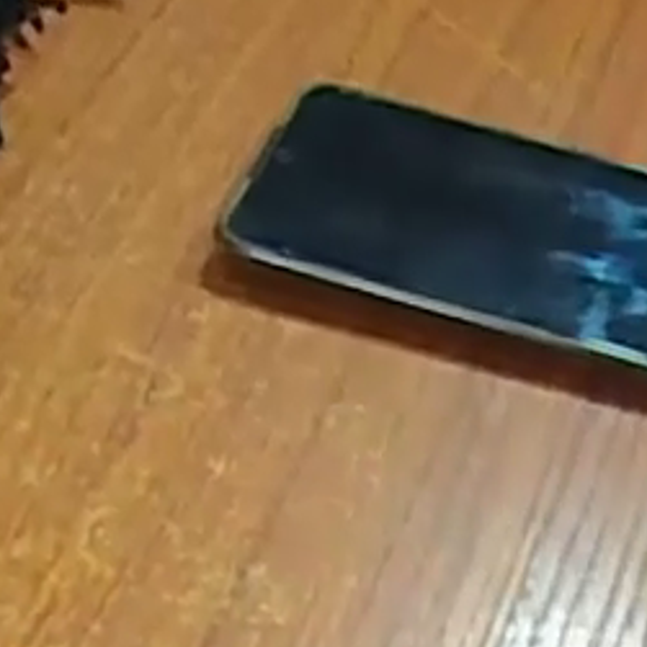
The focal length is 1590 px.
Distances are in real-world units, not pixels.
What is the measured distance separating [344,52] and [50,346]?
150 millimetres

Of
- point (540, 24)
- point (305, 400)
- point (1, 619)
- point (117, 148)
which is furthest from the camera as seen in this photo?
point (540, 24)

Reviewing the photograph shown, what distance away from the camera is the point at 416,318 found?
15.47 inches

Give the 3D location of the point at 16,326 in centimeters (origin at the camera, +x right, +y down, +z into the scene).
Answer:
(-7.4, 0.0, 39.1)

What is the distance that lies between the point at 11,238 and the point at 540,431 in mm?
145

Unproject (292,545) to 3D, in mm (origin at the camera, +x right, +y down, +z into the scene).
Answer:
(-7, 47, 349)

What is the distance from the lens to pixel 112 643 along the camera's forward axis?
0.33 m

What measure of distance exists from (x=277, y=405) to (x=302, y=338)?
23mm

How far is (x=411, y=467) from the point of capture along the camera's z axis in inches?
14.61

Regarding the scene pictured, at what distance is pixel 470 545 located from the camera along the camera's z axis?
0.36m

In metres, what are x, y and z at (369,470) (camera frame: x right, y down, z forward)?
(0.011, 0.033, 0.368)

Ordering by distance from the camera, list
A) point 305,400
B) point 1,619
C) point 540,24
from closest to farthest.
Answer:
point 1,619, point 305,400, point 540,24

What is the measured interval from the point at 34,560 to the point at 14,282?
8.7 centimetres

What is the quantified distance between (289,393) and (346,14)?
0.16 metres

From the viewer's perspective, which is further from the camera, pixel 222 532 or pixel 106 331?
pixel 106 331

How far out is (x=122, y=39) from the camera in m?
0.48

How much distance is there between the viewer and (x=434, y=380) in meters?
0.39

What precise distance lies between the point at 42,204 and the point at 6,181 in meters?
0.01

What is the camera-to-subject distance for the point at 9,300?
0.40 metres

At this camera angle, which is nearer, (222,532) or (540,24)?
(222,532)

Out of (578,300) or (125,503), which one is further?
(578,300)

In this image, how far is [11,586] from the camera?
0.34 metres

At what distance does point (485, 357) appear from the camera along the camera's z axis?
0.39 meters
